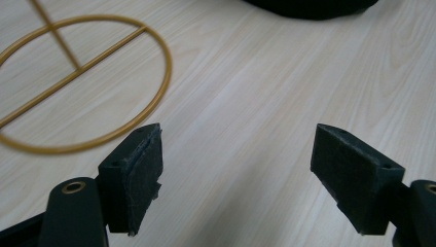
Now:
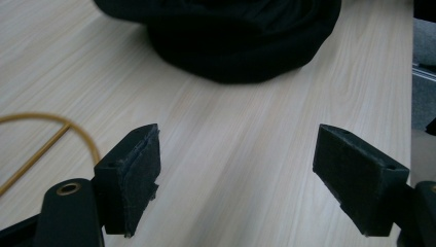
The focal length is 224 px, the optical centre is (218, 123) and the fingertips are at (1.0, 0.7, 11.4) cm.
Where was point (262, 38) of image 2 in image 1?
out of view
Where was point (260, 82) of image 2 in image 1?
[320, 21]
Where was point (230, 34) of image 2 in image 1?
out of view
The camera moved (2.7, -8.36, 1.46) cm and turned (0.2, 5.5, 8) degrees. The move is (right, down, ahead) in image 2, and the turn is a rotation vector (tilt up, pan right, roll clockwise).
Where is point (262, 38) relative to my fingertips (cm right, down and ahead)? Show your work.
In image 1: out of view, so can't triangulate
Estimated depth ≈ 22.0 cm
Right of the camera = (x − centre x) × depth / focal length = (262 − 218) × 22.0 / 224 = 4.3 cm
Down from the camera = (y − centre y) × depth / focal length = (38 − 123) × 22.0 / 224 = -8.3 cm
From the fingertips = (right, down, depth) − fingertips = (4.3, -8.3, 22.0) − (1.0, 0.7, 11.4) = (3.3, -9.0, 10.6) cm
Between the fingers? no
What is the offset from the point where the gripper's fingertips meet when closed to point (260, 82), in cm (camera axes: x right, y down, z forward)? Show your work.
In image 1: (320, 21)
Lens distortion: small
With the camera's turn undone = (320, 21) rotated by (-0.2, -5.5, -8) degrees = (281, 14)
Parallax in y = 14 − 82 = -68 px
Pixels from centre = 14 − 123 = -109 px
Depth = (focal length × move down − pixels from centre × move ahead) / parallax = (224 × (-8.36) − (-109) × 1.46) / (-68) = (-1872.64 − (-159.14)) / (-68) = -1713.5 / (-68) = 25.2 cm
Right of the camera = (x − centre x) × depth / focal length = (260 − 218) × 25.2 / 224 = 4.7 cm
Down from the camera = (y − centre y) × depth / focal length = (82 − 123) × 25.2 / 224 = -4.6 cm
From the fingertips = (right, down, depth) − fingertips = (4.7, -4.6, 25.2) − (1.0, 0.7, 11.4) = (3.7, -5.3, 13.8) cm
Between the fingers? no
